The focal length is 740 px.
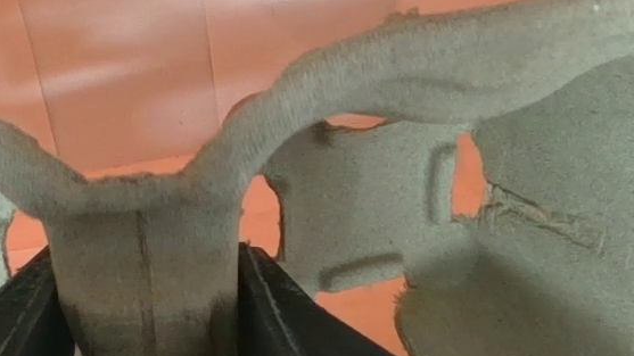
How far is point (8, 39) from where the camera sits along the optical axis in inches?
10.05

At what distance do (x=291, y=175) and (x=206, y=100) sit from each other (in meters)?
0.150

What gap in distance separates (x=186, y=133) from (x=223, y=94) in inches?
0.86

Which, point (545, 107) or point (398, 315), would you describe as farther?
point (398, 315)

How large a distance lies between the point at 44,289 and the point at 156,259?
2.0 centimetres

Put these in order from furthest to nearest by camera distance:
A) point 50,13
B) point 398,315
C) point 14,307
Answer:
point 50,13
point 398,315
point 14,307

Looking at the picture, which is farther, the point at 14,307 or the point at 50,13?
the point at 50,13

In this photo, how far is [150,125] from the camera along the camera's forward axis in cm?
28.8

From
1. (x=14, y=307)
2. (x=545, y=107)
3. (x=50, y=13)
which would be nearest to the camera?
(x=14, y=307)

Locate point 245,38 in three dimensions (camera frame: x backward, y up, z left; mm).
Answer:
(-284, 54, 28)

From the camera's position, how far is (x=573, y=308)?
0.529 ft

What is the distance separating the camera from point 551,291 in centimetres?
16.4

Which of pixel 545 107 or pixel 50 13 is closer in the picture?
pixel 545 107

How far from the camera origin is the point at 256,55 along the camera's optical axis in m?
0.289

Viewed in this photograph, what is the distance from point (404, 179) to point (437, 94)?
5.3 centimetres

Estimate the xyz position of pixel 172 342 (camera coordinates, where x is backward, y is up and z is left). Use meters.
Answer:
(-0.110, -0.025, 0.022)

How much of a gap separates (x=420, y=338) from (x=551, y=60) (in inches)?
3.19

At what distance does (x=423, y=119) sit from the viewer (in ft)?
0.380

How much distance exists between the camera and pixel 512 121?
0.160m

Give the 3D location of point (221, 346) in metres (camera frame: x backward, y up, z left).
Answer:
(-0.119, -0.027, 0.016)

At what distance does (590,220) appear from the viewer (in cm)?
15.4

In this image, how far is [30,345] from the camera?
9.1 centimetres

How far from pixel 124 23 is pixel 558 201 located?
0.173 m
